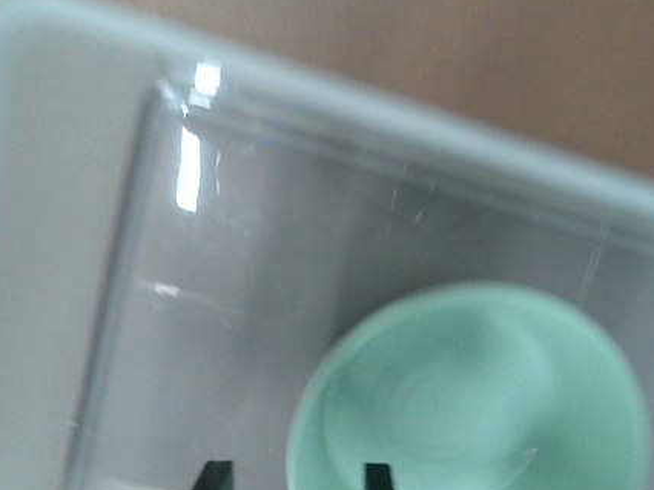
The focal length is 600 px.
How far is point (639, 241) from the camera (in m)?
0.223
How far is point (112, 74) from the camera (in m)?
0.197
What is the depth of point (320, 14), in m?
0.194
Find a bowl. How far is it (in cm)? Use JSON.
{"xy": [469, 426], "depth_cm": 23.8}
